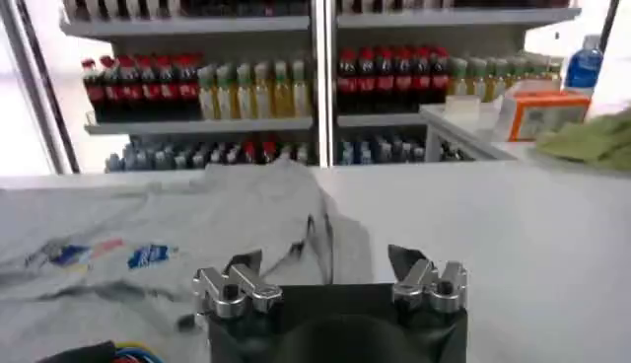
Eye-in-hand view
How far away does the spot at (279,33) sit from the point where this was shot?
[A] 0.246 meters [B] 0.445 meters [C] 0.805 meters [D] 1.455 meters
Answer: D
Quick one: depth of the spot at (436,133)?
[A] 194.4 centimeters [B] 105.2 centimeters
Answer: B
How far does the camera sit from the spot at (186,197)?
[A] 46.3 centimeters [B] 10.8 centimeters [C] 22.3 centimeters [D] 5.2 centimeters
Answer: A
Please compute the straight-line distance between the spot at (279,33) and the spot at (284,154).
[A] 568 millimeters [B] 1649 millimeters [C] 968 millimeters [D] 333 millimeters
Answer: A
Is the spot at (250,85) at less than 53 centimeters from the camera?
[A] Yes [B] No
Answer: B
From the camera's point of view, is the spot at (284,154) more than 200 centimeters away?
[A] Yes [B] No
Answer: B
